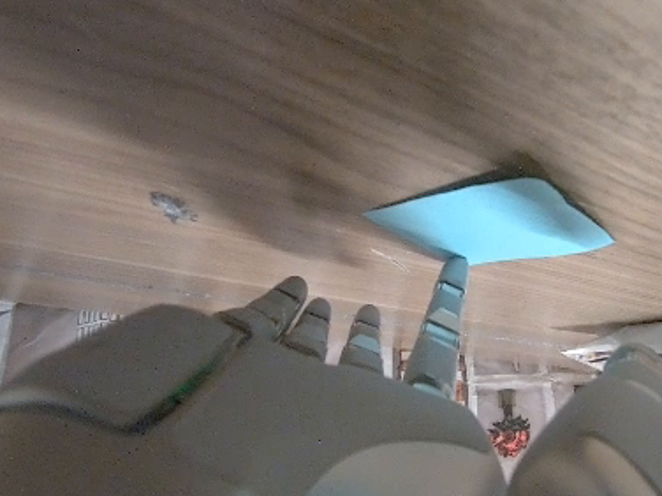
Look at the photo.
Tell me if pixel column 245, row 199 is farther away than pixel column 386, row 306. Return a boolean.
false
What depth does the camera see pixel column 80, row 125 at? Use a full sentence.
The depth at pixel column 80, row 125 is 5 inches.
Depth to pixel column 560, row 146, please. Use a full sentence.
The estimated depth of pixel column 560, row 146 from the camera is 4 inches.
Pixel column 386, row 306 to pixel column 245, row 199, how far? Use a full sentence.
Measured point to point, pixel column 386, row 306 and pixel column 245, row 199 are 8 inches apart.
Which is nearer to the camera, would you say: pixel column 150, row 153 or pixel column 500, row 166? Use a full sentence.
Weighing pixel column 150, row 153 against pixel column 500, row 166 for camera distance, the nearer is pixel column 500, row 166.
